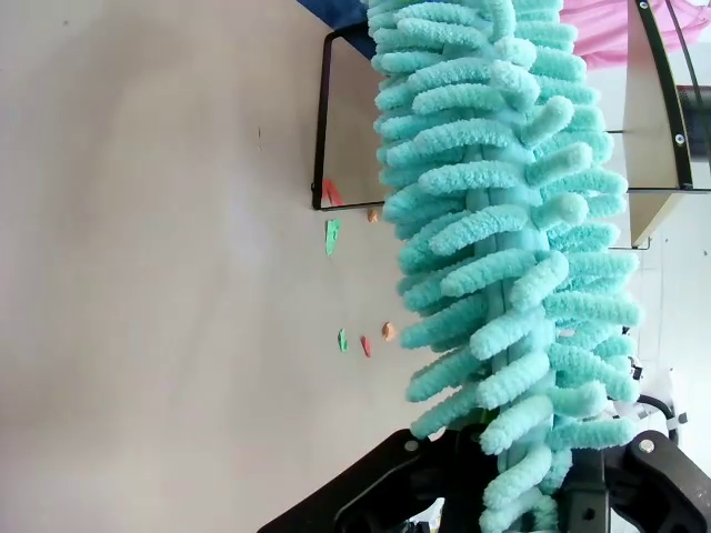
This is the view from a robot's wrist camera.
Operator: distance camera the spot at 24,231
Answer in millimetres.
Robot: 185 mm
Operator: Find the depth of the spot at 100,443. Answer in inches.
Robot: 9.3 in
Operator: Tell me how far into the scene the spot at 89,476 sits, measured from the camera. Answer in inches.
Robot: 8.7 in
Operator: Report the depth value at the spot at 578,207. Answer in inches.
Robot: 3.4 in
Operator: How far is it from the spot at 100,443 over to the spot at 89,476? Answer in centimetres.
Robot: 2.8 cm
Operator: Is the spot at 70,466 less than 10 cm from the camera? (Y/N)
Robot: N
